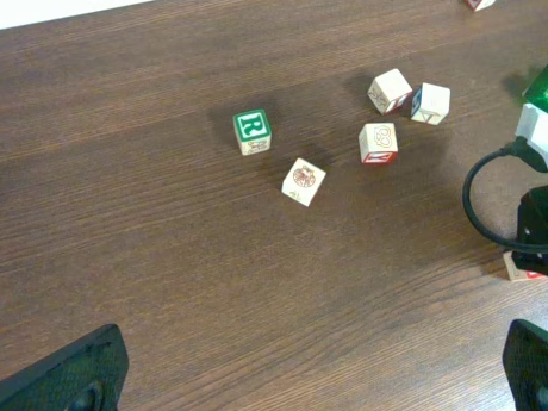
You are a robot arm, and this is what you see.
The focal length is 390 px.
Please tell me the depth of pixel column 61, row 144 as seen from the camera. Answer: About 15.5 in from the camera.
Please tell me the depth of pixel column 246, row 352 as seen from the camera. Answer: About 13.4 in from the camera.
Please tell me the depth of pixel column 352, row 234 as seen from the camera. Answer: About 14.8 in from the camera.
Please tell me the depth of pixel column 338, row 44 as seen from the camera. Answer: About 17.3 in from the camera.
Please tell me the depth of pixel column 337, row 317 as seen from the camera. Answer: About 13.8 in from the camera.
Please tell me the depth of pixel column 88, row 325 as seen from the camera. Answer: About 13.6 in from the camera.
